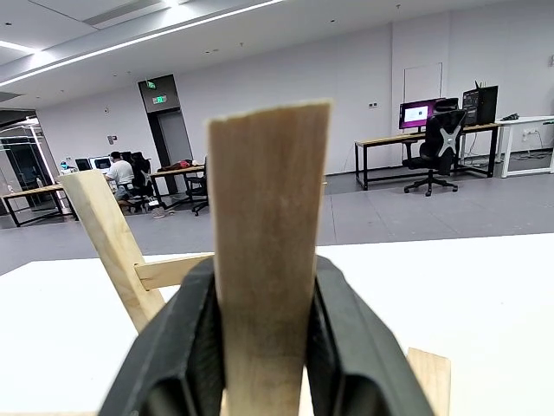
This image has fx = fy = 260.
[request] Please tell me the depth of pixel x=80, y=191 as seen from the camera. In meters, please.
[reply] Pixel x=80, y=191 has a depth from the camera of 0.195m.
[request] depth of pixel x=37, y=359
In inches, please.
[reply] The distance from the camera to pixel x=37, y=359 is 12.4in.
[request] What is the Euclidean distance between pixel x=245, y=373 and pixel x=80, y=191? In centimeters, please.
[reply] As the crow flies, pixel x=245, y=373 to pixel x=80, y=191 is 19.4cm.
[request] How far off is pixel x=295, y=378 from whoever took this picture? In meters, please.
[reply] Looking through the camera, pixel x=295, y=378 is about 0.074m away.
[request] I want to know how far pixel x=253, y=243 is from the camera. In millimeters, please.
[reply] The distance between the lens and pixel x=253, y=243 is 62mm.
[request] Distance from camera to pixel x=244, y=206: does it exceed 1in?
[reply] Yes
